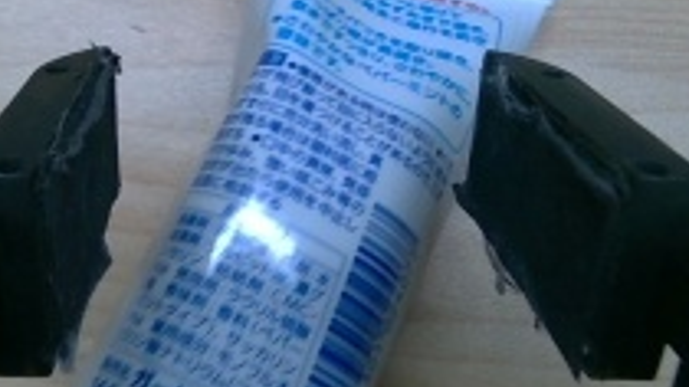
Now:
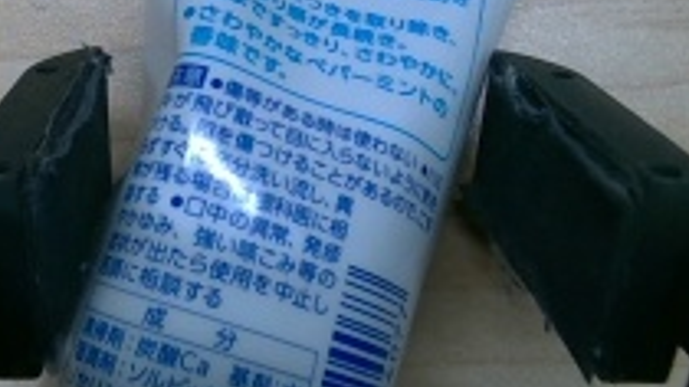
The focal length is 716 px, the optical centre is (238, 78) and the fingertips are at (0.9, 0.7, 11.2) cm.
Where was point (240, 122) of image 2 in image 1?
[306, 92]
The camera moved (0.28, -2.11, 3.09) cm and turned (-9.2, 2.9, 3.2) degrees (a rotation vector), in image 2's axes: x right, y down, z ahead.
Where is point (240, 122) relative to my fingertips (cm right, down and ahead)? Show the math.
Match in image 1: (306, 92)
Lens distortion: small
Corrected for the turn = (306, 92) rotated by (9.2, -2.9, -3.2) degrees = (267, -26)
Parallax in y = -26 - 122 = -148 px
Pixels from centre = -26 - 78 = -104 px
Depth = (focal length · move down - pixels from centre · move ahead) / parallax = (716 · (-2.11) - (-104) · 3.09) / (-148) = (-1510.76 - (-321.36)) / (-148) = -1189.4 / (-148) = 8.0 cm
Right of the camera = (x - centre x) · depth / focal length = (240 - 238) · 8.0 / 716 = 0.0 cm
Down from the camera = (y - centre y) · depth / focal length = (122 - 78) · 8.0 / 716 = 0.5 cm
From the fingertips = (right, down, depth) - fingertips = (0.0, 0.5, 8.0) - (0.9, 0.7, 11.2) = (-0.9, -0.2, -3.2) cm
Is that point where the fingertips would close? maybe
